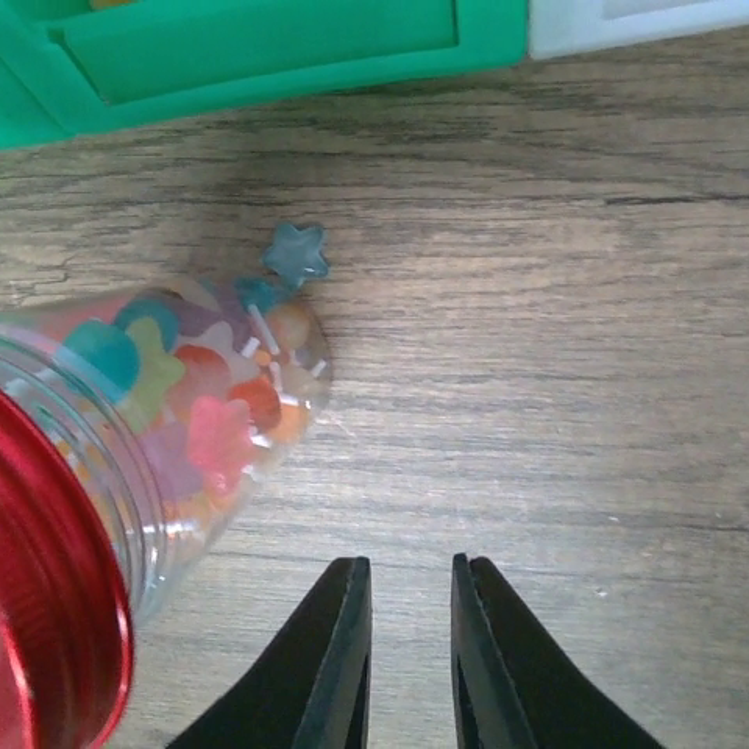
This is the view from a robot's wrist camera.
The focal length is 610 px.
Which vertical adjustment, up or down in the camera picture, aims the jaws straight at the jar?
up
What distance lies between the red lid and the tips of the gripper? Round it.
5 cm
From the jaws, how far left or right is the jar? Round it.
5 cm left
